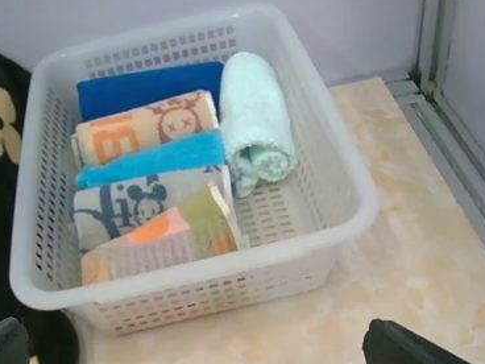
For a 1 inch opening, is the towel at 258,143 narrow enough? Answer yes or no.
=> no
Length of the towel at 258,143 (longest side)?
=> ~5 inches
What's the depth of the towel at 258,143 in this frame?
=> ~20 inches
